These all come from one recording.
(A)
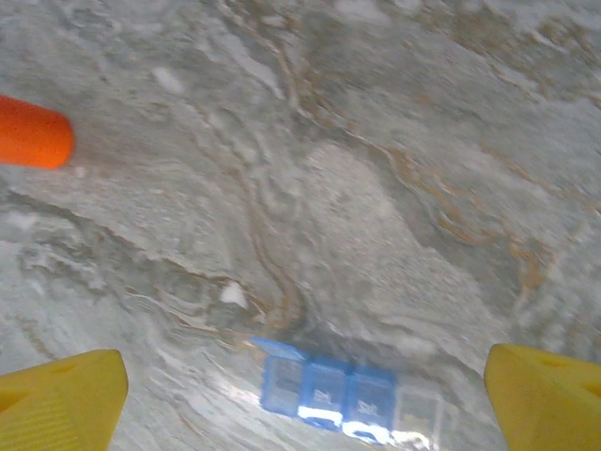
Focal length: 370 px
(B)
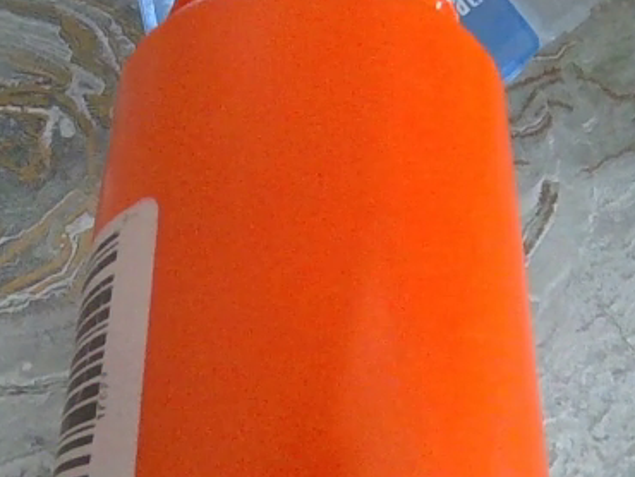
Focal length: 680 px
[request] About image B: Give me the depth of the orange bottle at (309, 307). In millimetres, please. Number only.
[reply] 58
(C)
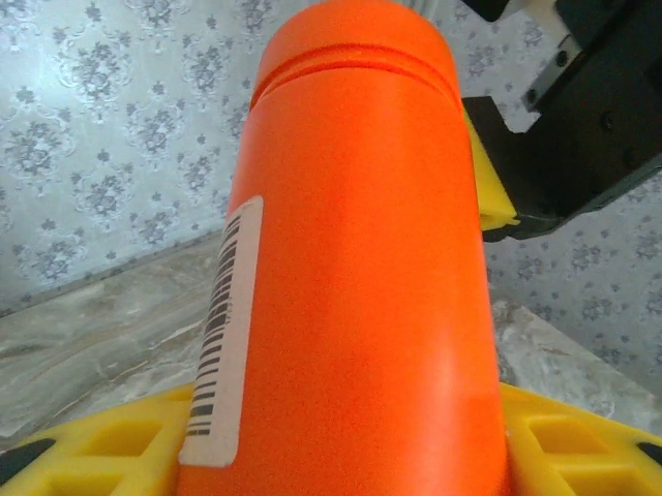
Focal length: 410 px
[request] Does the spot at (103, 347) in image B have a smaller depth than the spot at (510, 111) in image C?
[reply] yes
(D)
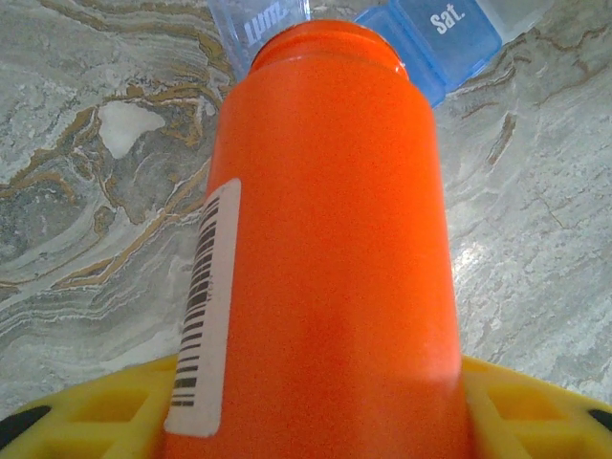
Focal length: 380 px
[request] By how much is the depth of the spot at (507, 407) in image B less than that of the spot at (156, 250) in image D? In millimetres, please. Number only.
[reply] 70
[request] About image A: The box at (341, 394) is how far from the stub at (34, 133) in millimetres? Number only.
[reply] 303
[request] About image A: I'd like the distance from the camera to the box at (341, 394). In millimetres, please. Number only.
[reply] 229
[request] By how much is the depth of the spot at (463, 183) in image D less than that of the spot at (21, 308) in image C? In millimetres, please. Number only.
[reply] 266
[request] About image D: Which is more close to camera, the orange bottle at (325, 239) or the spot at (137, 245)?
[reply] orange bottle at (325, 239)
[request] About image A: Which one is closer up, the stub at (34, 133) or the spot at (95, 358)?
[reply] spot at (95, 358)
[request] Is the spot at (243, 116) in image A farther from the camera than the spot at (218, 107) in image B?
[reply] yes
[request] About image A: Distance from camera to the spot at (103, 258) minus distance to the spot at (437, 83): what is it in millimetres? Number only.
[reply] 79
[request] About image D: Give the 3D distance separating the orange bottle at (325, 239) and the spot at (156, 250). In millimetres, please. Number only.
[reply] 93
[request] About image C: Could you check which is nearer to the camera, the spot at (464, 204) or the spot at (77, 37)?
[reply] spot at (464, 204)
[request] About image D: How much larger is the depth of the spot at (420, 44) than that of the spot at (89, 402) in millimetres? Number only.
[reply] 63
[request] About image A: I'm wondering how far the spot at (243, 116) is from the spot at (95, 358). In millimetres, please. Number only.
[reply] 221
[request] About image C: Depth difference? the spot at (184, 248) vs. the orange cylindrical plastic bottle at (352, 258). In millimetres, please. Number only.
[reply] 495
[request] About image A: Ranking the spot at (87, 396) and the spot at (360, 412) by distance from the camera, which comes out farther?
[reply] spot at (360, 412)
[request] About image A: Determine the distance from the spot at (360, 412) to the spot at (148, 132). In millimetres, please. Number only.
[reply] 261
